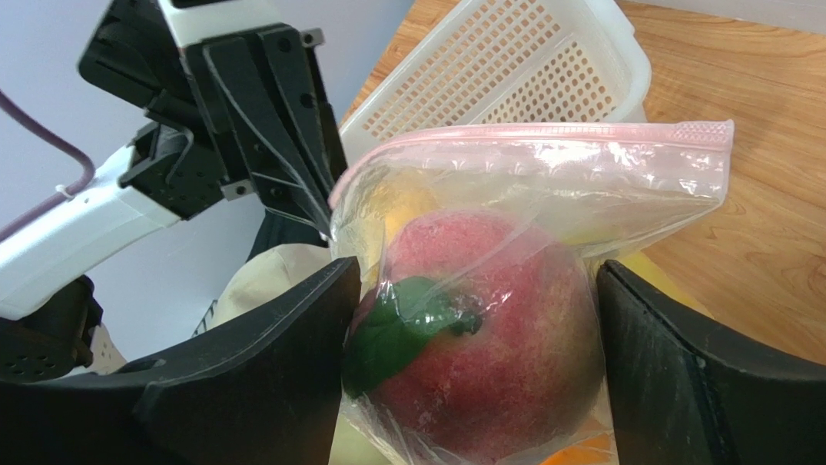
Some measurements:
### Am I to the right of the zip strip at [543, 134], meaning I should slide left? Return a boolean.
False

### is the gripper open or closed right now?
its jaws are partly open, with one on each side of the bag.

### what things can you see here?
bagged fruit with a green leaf, white plastic basket, wooden surface, robot arm, gripper jaws

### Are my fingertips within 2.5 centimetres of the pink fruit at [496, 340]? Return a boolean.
False

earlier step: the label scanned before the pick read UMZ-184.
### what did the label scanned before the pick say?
it said UMZ-184.

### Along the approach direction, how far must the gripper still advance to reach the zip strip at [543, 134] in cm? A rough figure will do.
2 centimetres.

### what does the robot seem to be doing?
it looks like it's handling a clear zip bag with fruit in it, maybe to pack or move it.

